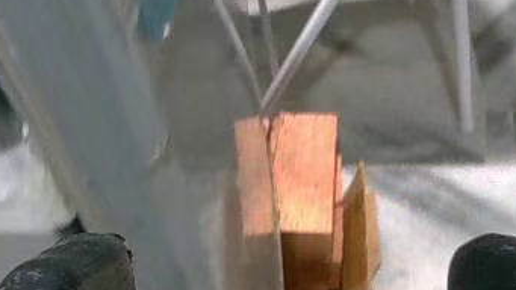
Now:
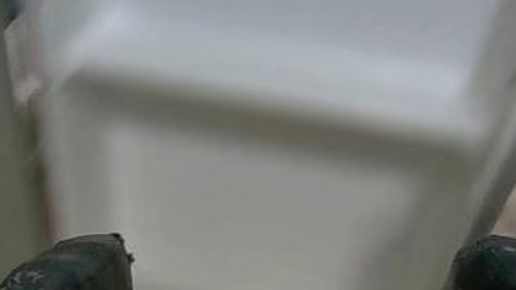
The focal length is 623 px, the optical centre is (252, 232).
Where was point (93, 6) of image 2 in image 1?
out of view
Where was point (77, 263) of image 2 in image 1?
on the gripper
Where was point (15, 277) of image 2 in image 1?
on the gripper
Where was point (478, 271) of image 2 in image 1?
on the gripper
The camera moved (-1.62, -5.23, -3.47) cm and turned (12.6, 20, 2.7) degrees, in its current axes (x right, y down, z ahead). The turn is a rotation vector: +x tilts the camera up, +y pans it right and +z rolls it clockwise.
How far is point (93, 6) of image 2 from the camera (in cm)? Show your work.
In image 1: out of view, so can't triangulate
Depth by eye ≈ 51.8 cm
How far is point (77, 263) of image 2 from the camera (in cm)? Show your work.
In image 1: it moves with the camera, so can't triangulate
Depth by eye ≈ 8.1 cm
